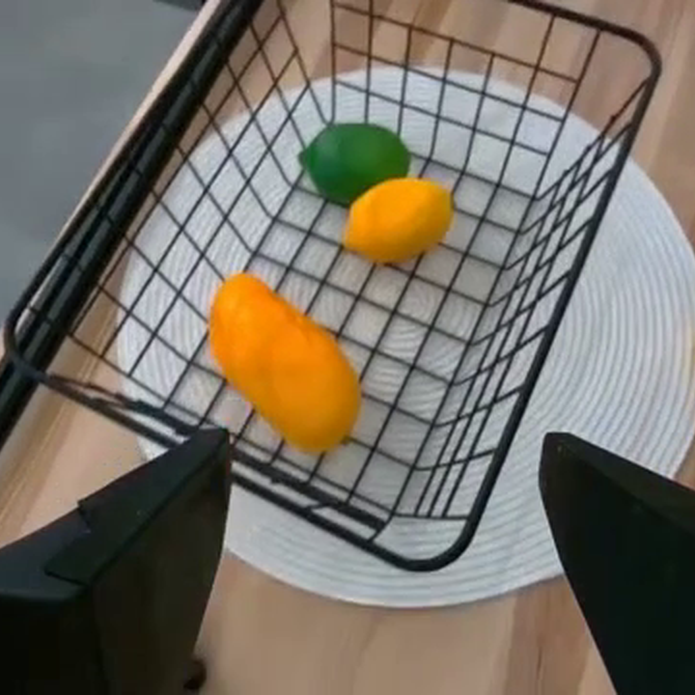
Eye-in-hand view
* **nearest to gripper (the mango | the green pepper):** The mango.
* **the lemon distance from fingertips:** 27.6 cm.
